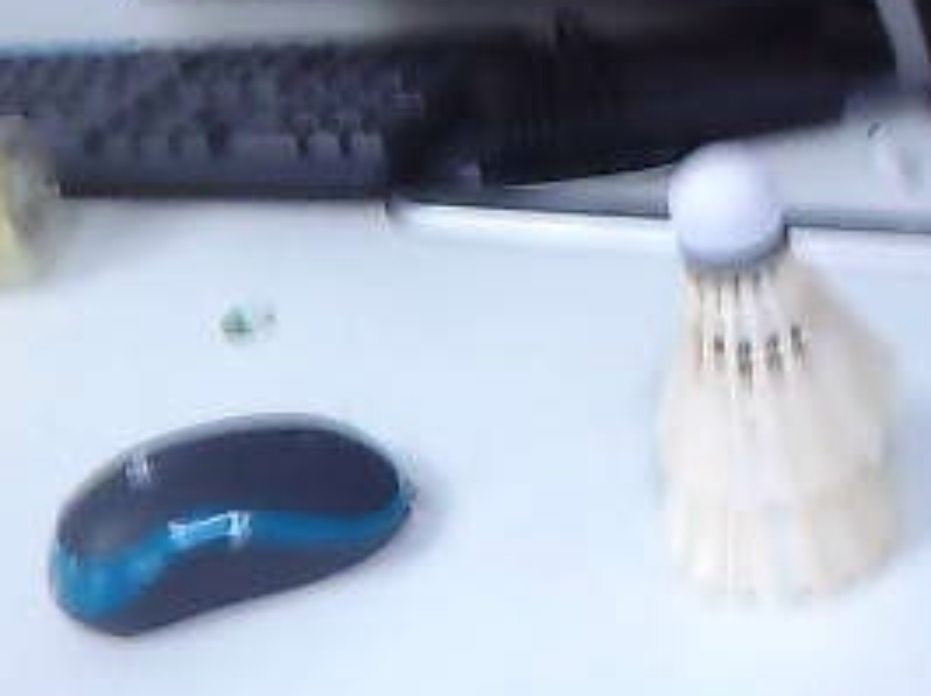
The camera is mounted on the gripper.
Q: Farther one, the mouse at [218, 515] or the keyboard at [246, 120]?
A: The keyboard
